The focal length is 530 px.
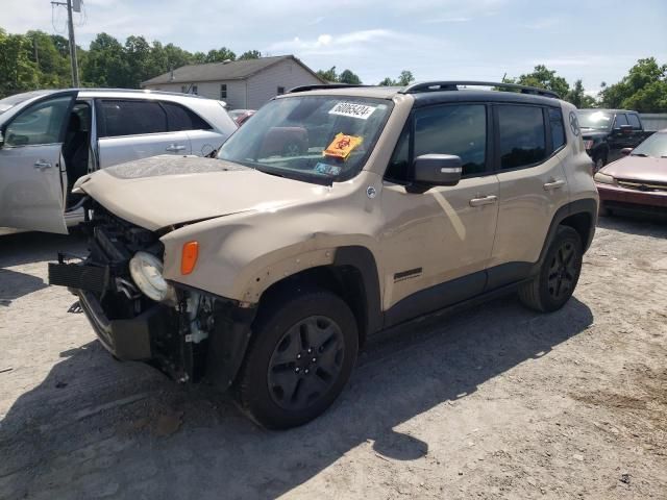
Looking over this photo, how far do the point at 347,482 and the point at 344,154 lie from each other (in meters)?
1.83

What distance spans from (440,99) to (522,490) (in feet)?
7.90

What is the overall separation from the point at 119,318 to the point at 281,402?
98 cm

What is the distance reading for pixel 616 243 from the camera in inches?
304

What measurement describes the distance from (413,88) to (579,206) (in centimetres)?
218

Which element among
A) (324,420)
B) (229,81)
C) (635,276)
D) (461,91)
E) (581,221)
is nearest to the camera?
(324,420)

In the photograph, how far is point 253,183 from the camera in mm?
3061

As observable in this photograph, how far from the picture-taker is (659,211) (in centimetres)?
853

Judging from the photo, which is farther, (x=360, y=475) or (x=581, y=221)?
(x=581, y=221)

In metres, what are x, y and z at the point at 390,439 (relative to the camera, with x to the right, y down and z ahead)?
(0.32, 1.06, 2.96)

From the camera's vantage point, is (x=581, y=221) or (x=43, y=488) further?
(x=581, y=221)

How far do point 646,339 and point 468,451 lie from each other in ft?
8.19

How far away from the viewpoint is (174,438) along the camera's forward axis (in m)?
2.90

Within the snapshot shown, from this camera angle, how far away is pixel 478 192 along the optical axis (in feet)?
12.2

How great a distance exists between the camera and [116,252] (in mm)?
2848

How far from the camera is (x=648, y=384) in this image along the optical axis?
147 inches

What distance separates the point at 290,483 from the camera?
102 inches

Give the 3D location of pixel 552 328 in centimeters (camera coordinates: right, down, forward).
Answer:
(191, 68, 460)

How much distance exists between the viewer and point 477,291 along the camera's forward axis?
3.96 metres

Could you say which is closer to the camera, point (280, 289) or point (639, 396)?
point (280, 289)

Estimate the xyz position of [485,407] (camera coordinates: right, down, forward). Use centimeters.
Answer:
(95, 99, 333)

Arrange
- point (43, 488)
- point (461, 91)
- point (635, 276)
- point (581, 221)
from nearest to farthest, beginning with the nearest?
point (43, 488), point (461, 91), point (581, 221), point (635, 276)

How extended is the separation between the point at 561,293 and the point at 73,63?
2590 cm
